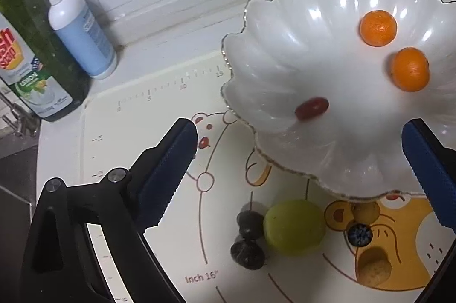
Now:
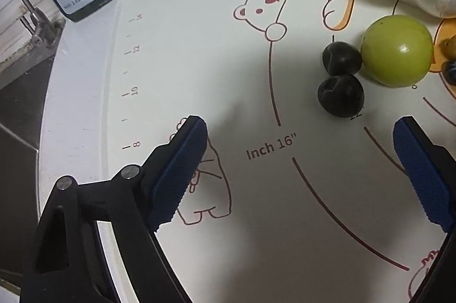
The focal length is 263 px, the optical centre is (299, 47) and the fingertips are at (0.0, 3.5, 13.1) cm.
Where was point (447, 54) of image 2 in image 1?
[355, 215]
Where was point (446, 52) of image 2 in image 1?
[354, 212]
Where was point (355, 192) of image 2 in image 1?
out of view
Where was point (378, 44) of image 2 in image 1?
[271, 230]
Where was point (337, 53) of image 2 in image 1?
[244, 225]
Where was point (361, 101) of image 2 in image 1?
[262, 262]
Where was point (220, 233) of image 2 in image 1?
out of view
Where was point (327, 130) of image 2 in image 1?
[241, 271]
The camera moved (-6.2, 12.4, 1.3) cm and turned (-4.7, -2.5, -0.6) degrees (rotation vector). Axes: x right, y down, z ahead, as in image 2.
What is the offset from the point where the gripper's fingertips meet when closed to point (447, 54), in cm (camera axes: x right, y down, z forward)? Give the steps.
In image 1: (355, 215)
Lens distortion: too large to triangulate
Estimated depth: about 18.2 cm
Right of the camera: about 11.6 cm
Down from the camera: about 0.5 cm
From the fingertips = (right, down, depth) - fingertips = (11.6, 0.5, 18.2) - (0.0, 3.5, 13.1) = (11.6, -3.0, 5.1) cm
Would closing now pinch that exact spot? no
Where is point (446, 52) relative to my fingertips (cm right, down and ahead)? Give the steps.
In image 1: (354, 212)
Lens distortion: too large to triangulate
Estimated depth: about 18.4 cm
Right of the camera: about 11.6 cm
Down from the camera: about 0.3 cm
From the fingertips = (right, down, depth) - fingertips = (11.6, 0.3, 18.4) - (0.0, 3.5, 13.1) = (11.6, -3.2, 5.3) cm
Would closing now pinch that exact spot? no
